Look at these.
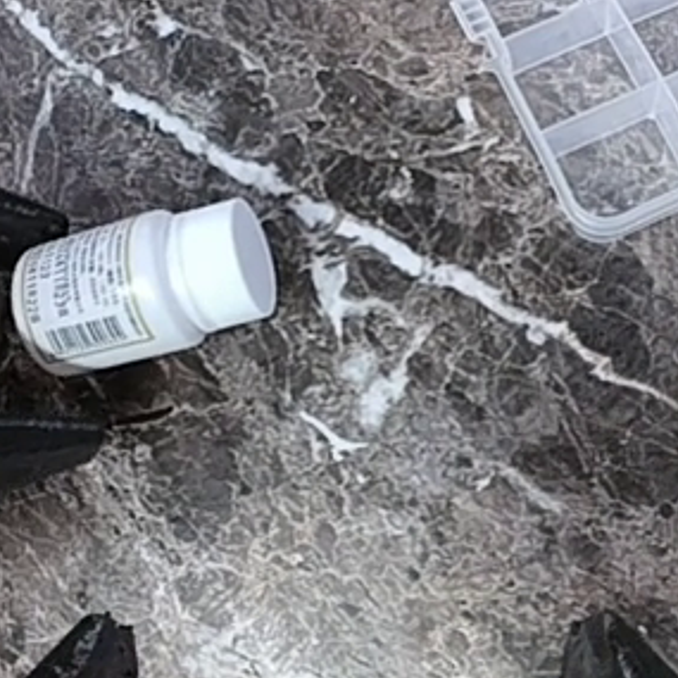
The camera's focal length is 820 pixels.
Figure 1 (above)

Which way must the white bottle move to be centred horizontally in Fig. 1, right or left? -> right
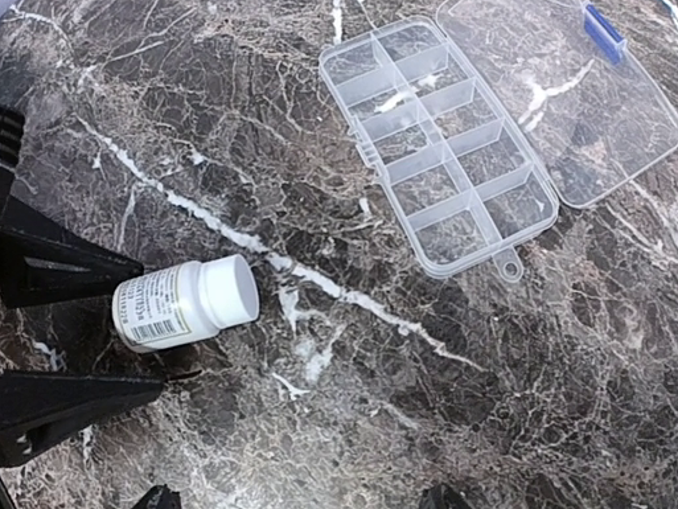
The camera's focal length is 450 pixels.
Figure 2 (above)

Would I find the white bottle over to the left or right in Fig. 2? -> left
